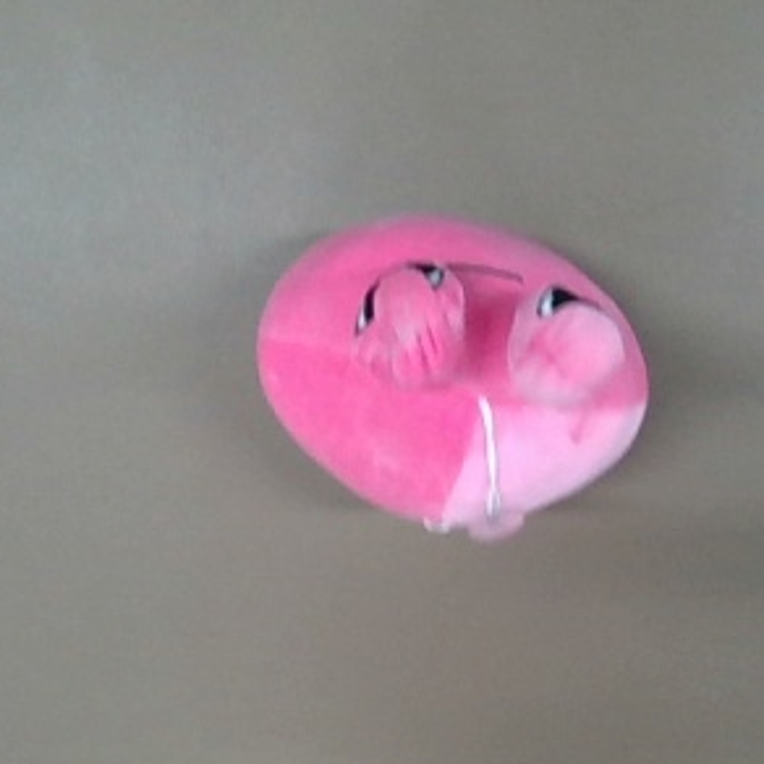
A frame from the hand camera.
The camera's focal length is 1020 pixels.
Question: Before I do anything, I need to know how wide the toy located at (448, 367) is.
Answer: Maybe 17.2 centimeters.

